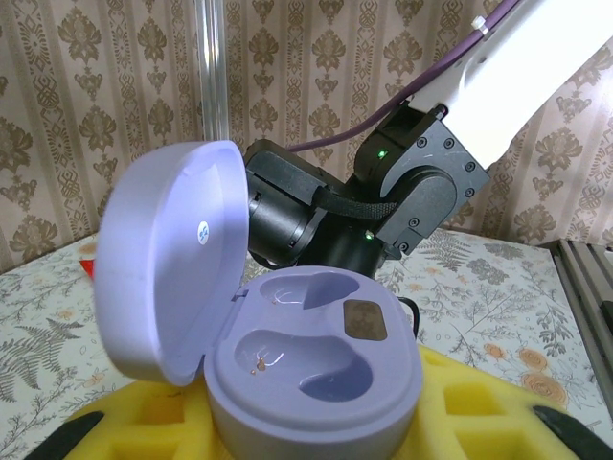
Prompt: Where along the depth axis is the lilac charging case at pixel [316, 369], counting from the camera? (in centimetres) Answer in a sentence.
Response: Along the camera's viewing axis, the lilac charging case at pixel [316, 369] is 7.0 centimetres out.

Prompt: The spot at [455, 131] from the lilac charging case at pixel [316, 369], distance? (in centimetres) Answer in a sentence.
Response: In the real scene, the spot at [455, 131] and the lilac charging case at pixel [316, 369] are separated by 19.5 centimetres, point to point.

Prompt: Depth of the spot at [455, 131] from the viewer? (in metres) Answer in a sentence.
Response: The spot at [455, 131] lies at roughly 0.223 metres from the camera.

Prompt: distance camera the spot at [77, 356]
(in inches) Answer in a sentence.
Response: The z-distance from the camera to the spot at [77, 356] is 14.5 inches.

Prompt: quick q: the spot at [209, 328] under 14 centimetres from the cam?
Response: yes

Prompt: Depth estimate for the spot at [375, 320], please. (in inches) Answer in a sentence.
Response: The estimated depth of the spot at [375, 320] from the camera is 3.1 inches.

